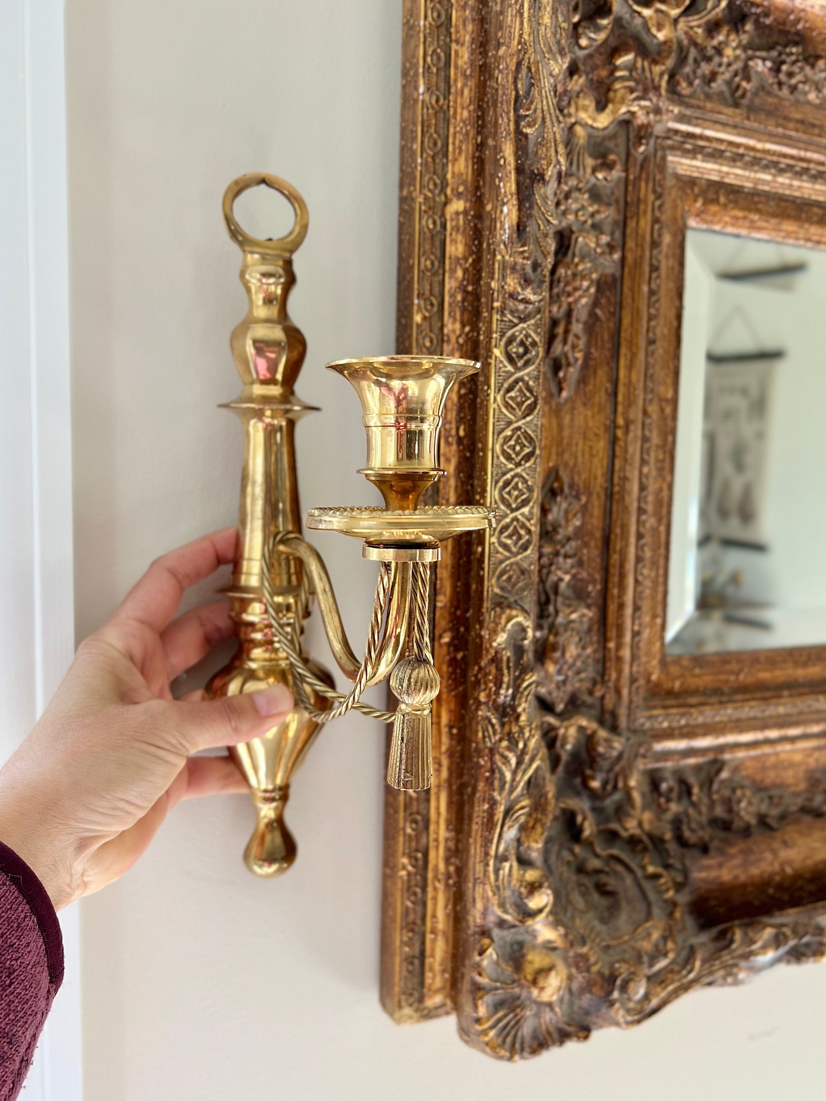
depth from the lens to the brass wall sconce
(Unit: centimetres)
48.5
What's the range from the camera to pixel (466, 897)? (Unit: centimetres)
52.1
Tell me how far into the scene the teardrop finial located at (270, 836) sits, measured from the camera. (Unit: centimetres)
49.5
